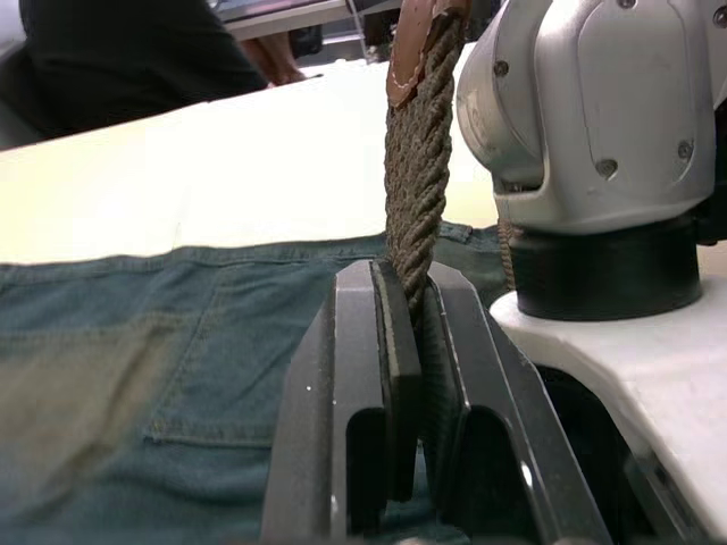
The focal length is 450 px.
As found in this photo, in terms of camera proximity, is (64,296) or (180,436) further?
(64,296)

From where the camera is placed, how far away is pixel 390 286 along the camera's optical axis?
0.077 m

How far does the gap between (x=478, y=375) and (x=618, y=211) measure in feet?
0.239

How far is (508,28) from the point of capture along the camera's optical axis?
10.6cm

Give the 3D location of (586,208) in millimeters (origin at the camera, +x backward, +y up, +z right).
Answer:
(-110, 15, 55)

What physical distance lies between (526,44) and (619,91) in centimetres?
2.4

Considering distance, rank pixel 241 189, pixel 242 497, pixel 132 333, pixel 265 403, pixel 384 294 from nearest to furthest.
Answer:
pixel 384 294 < pixel 242 497 < pixel 265 403 < pixel 132 333 < pixel 241 189

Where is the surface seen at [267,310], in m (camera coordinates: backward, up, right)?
(-0.316, -0.029, -0.066)

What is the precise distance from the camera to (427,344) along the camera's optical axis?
0.071 metres

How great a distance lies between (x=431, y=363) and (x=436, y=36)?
0.187ft

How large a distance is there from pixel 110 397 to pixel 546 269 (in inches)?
10.75

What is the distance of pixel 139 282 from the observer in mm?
368

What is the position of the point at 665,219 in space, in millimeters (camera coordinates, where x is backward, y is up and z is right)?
(-112, 12, 76)

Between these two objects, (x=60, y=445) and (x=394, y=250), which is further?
(x=60, y=445)

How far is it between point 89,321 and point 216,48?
708 millimetres

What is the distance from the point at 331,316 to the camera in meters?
0.070

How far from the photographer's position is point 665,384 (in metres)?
0.083

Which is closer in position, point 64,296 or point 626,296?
point 626,296

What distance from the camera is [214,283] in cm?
34.8

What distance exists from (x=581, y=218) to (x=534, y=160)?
19mm

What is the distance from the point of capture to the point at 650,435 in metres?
0.077

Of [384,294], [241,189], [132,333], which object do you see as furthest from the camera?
[241,189]

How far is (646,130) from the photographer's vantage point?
0.107 metres
